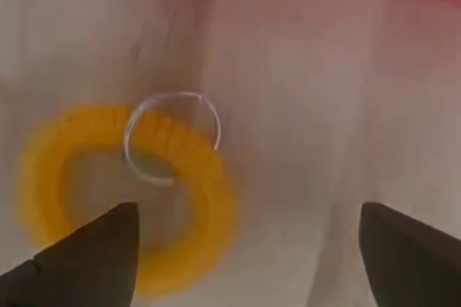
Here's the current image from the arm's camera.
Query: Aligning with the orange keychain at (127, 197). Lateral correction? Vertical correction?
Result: Left 31 mm, up 6 mm.
